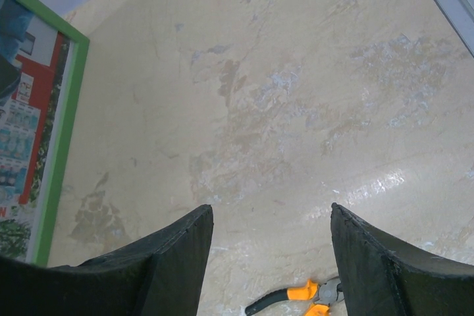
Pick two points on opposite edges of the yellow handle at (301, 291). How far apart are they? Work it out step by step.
Real size ≈ 3.8 cm
Edges: (288, 298), (318, 285)
Apparent size = sqrt((318 - 288)^2 + (298 - 285)^2) = 33 px
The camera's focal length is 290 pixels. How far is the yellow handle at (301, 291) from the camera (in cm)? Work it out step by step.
Distance = focal length * real size / apparent size = 290 * 3.8 / 33 = 33.4 cm
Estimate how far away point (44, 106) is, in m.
0.460
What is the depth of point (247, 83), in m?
0.411
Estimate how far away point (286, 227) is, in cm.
35.7
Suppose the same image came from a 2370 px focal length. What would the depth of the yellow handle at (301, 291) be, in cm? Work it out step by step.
Distance = focal length * real size / apparent size = 2370 * 3.8 / 33 = 272.9 cm
